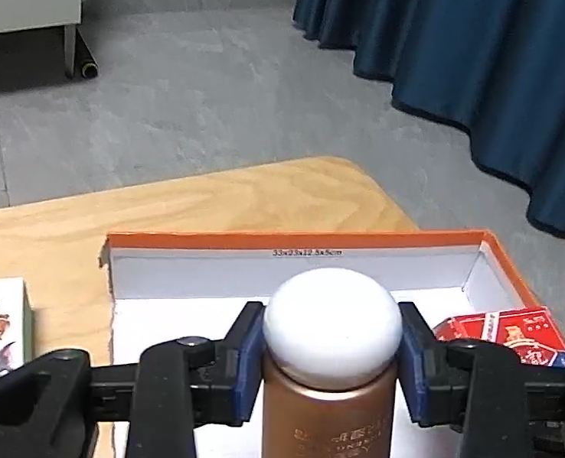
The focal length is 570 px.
What distance separates pixel 151,135 from the camera in cm? Digits only.
116
Which object has the greater depth, pixel 208,208 or pixel 547,72?
pixel 547,72
Is pixel 428,32 farther from the camera than pixel 419,256, or is it the other way around?
pixel 428,32
At what distance from the camera does pixel 25,99 appear in cm? Digits only.
119
Estimate the camera's range to pixel 46,74. (Unit: cm) Digits only.
128
Between pixel 46,74 and pixel 25,99, what's the distance in cm? Digits only.
13
